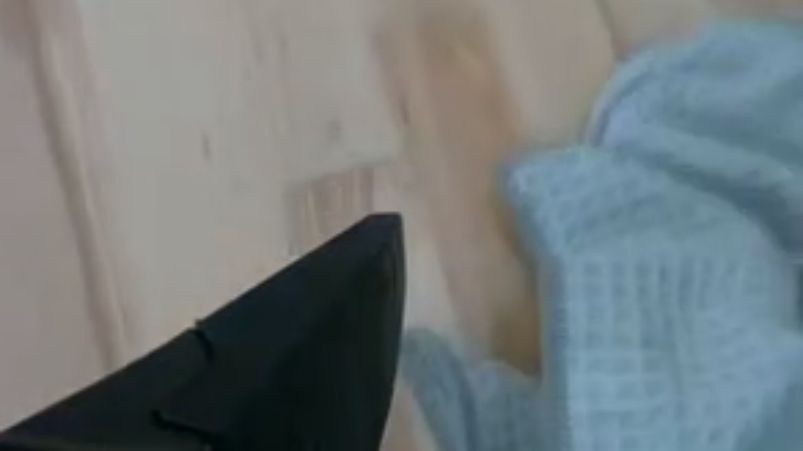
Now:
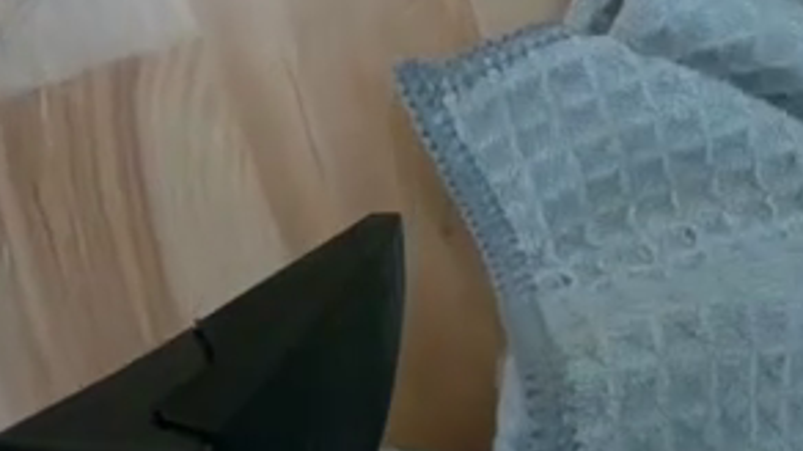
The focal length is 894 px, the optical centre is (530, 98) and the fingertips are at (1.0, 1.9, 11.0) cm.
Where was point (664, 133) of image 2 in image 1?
[624, 191]
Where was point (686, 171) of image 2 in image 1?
[637, 211]
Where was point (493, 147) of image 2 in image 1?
[536, 196]
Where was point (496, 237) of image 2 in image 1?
[539, 248]
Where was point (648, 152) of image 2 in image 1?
[617, 201]
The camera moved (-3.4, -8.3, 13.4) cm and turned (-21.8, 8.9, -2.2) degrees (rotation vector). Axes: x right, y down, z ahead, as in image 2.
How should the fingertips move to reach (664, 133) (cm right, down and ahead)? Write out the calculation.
Match in image 1: (624, 191)
Lens distortion: small
With the camera's turn undone = (624, 191) rotated by (21.8, -8.9, 2.2) degrees = (487, -155)
Parallax in y = -155 - 133 = -288 px
Pixels from centre = -155 - 98 = -253 px
Depth = (focal length × move down - pixels from centre × move ahead) / parallax = (894 × (-8.3) - (-253) × 13.4) / (-288) = (-7420.2 - (-3390.2)) / (-288) = -4030 / (-288) = 14.0 cm
Right of the camera = (x - centre x) × depth / focal length = (664 - 530) × 14.0 / 894 = 2.1 cm
Down from the camera = (y - centre y) × depth / focal length = (133 - 98) × 14.0 / 894 = 0.5 cm
From the fingertips = (right, down, depth) - fingertips = (2.1, 0.5, 14.0) - (1.0, 1.9, 11.0) = (1.1, -1.4, 3.0) cm
Between the fingers? no
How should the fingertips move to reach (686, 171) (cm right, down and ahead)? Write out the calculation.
Match in image 1: (637, 211)
Lens distortion: small
With the camera's turn undone = (637, 211) rotated by (21.8, -8.9, 2.2) degrees = (499, -134)
Parallax in y = -134 - 171 = -305 px
Pixels from centre = -134 - 98 = -232 px
Depth = (focal length × move down - pixels from centre × move ahead) / parallax = (894 × (-8.3) - (-232) × 13.4) / (-305) = (-7420.2 - (-3108.8)) / (-305) = -4311.4 / (-305) = 14.1 cm
Right of the camera = (x - centre x) × depth / focal length = (686 - 530) × 14.1 / 894 = 2.5 cm
Down from the camera = (y - centre y) × depth / focal length = (171 - 98) × 14.1 / 894 = 1.2 cm
From the fingertips = (right, down, depth) - fingertips = (2.5, 1.2, 14.1) - (1.0, 1.9, 11.0) = (1.5, -0.7, 3.1) cm
Between the fingers? no
